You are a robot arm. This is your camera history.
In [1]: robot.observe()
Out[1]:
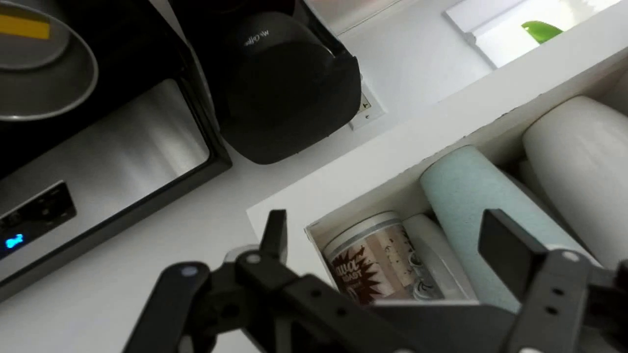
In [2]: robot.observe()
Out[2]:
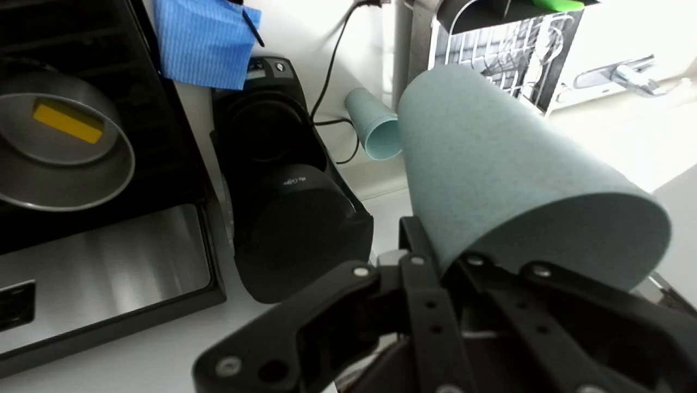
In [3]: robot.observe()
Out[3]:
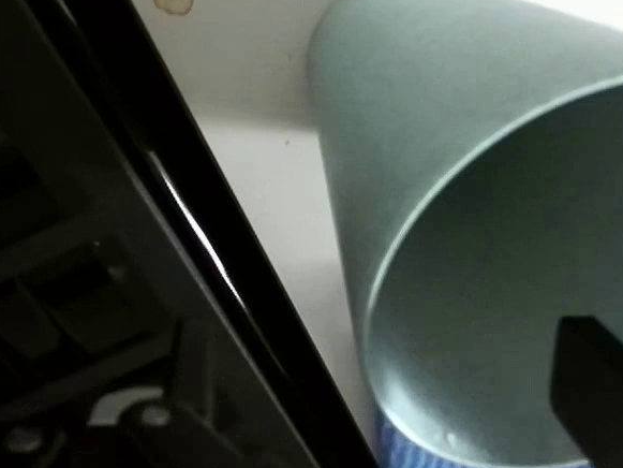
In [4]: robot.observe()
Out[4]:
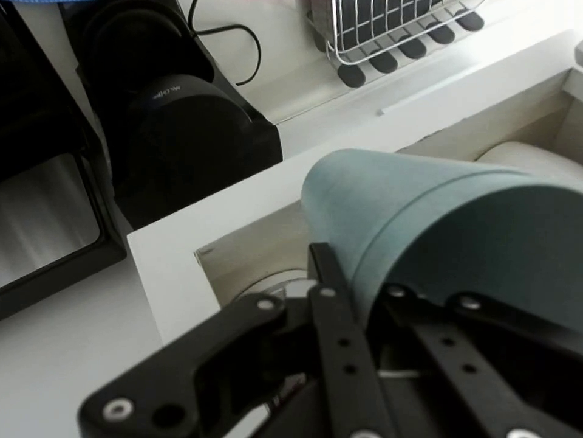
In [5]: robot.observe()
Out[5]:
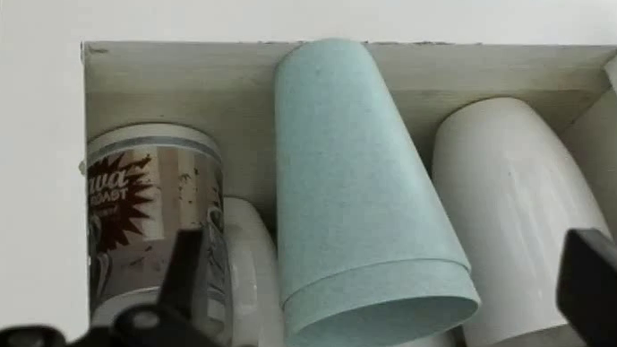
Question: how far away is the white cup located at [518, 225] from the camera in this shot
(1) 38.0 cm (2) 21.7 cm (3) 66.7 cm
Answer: 1

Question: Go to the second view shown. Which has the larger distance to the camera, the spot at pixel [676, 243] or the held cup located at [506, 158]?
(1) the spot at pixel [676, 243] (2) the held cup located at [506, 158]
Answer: 1

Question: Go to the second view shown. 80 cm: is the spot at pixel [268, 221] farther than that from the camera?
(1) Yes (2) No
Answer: 2

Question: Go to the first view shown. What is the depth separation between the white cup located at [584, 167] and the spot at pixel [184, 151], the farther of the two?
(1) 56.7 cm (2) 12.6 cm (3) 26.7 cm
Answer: 3

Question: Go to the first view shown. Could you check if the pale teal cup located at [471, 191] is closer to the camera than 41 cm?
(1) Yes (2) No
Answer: 1

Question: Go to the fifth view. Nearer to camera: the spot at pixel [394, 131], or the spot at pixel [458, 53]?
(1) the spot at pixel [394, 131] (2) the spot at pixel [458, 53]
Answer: 1

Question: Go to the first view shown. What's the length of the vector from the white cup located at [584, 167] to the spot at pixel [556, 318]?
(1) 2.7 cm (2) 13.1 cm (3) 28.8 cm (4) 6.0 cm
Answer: 3

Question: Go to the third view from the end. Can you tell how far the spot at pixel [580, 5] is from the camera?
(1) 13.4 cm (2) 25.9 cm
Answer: 2

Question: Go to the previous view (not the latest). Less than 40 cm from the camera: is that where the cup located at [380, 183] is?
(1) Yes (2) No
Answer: 1

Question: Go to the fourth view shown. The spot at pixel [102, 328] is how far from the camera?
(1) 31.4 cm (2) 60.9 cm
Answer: 2

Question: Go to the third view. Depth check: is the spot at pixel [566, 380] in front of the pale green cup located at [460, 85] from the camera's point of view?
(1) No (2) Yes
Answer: 1

